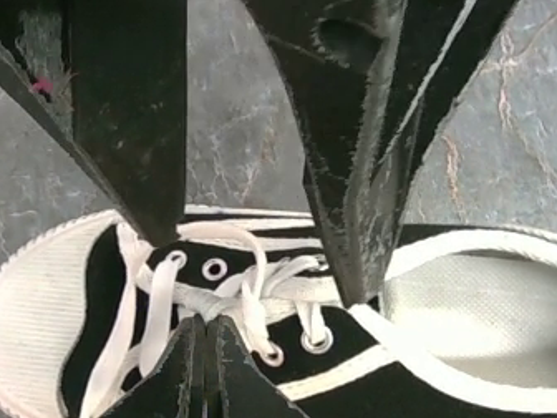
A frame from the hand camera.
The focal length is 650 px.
Input: Depth of the spot at pixel (314, 140) from the viewer in cm?
Output: About 10.1 cm.
Input: How far is the spot at pixel (332, 29) from the spot at pixel (519, 339) in cm?
Output: About 17.3 cm.
Input: What's the camera depth reading for the spot at pixel (126, 70) in cm?
Output: About 14.2 cm.
